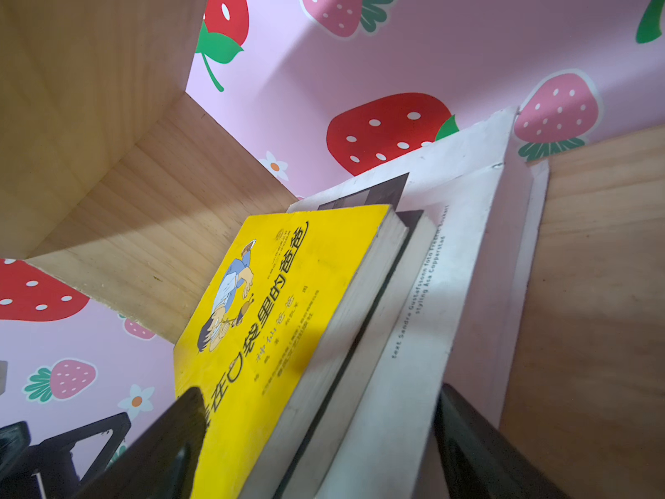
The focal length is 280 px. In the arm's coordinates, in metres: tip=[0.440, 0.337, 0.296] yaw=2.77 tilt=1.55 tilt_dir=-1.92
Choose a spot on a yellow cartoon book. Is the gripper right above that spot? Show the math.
Yellow cartoon book: pixel (274, 324)
Spot straight below the gripper: (354, 430)
Offset right in the picture ≈ -0.027 m
Offset up in the picture ≈ 0.052 m
Picture right, in the arm's axes = (cos(yaw), sin(yaw)) = (cos(2.77), sin(2.77)) = (-0.932, 0.363)
Picture up, in the arm's axes = (-sin(yaw), cos(yaw)) = (-0.363, -0.932)
Move = offset right × picture right + offset up × picture up = -0.027 × (-0.932, 0.363) + 0.052 × (-0.363, -0.932) = (0.006, -0.058) m
Goal = tip + move = (0.440, 0.337) + (0.006, -0.058) = (0.446, 0.279) m
Distance to move = √(0.006² + (-0.058)²) = 0.058 m
Lined up (within 0.02 m)? 0.058 ≥ 0.02, so no
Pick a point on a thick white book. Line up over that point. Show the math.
Thick white book: pixel (471, 182)
Spot straight below the gripper: (354, 430)
Offset right in the picture ≈ 0.088 m
Offset up in the picture ≈ 0.069 m
Picture right, in the arm's axes = (cos(yaw), sin(yaw)) = (cos(2.77), sin(2.77)) = (-0.932, 0.363)
Picture up, in the arm's axes = (-sin(yaw), cos(yaw)) = (-0.363, -0.932)
Move = offset right × picture right + offset up × picture up = 0.088 × (-0.932, 0.363) + 0.069 × (-0.363, -0.932) = (-0.107, -0.032) m
Goal = tip + move = (0.440, 0.337) + (-0.107, -0.032) = (0.333, 0.305) m
Distance to move = √((-0.107)² + (-0.032)²) = 0.112 m
Lined up to begin with (within 0.02 m)? 0.112 ≥ 0.02, so no
